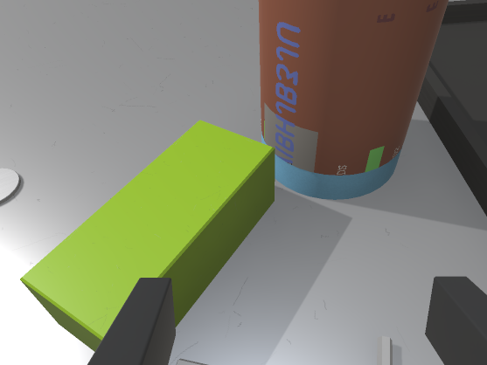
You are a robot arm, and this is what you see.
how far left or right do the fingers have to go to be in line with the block Left 4.2 centimeters
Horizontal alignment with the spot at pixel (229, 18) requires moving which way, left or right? Left
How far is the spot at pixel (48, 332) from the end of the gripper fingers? 9.3 centimeters
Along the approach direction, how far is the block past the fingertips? 3.0 centimeters
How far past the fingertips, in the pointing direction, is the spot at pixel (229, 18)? 24.2 centimeters
